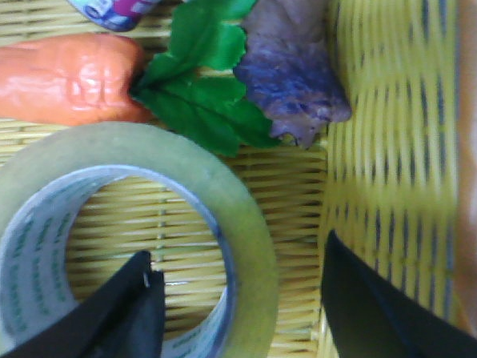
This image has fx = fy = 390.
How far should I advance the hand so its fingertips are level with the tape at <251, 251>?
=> 15mm
